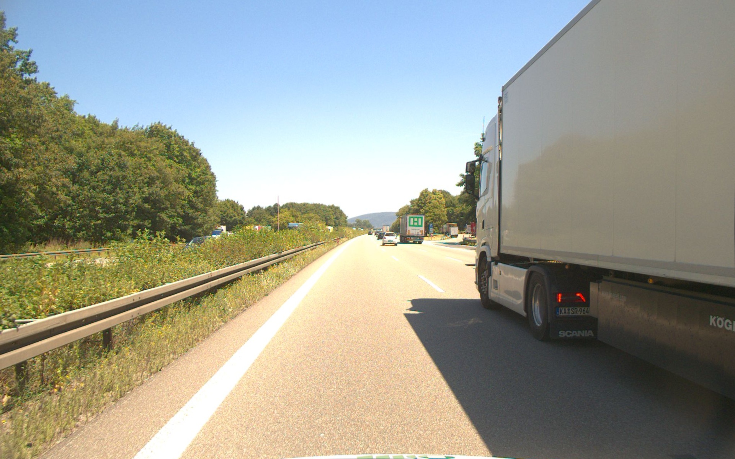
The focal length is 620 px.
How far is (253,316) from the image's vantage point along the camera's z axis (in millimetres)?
10950

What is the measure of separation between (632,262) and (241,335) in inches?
216

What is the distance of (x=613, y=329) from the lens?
7321mm

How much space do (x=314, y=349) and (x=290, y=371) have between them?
117 cm

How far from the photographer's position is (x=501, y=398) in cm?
580

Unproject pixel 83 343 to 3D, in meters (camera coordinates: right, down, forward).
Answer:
(-3.14, 1.22, 6.68)

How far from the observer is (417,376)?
661 centimetres

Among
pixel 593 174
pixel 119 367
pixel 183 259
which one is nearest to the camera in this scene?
pixel 119 367

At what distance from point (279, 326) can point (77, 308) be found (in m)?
3.72

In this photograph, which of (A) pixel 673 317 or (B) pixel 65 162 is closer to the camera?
(A) pixel 673 317

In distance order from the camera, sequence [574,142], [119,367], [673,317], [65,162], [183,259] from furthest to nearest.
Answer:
[65,162] > [183,259] > [574,142] > [119,367] > [673,317]

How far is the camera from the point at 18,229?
46686 millimetres

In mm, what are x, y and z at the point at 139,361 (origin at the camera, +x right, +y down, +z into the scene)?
(-2649, 1468, 7005)

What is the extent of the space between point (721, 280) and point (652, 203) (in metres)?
1.18

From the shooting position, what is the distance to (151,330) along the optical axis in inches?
321

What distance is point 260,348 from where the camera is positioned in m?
8.40

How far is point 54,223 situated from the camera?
6171 centimetres

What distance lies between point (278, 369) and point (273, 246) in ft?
50.6

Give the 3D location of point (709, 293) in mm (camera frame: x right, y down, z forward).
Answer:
(3091, 595, 5685)

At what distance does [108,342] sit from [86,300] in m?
0.82

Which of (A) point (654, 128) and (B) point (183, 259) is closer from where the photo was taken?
(A) point (654, 128)

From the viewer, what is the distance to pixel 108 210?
7013cm
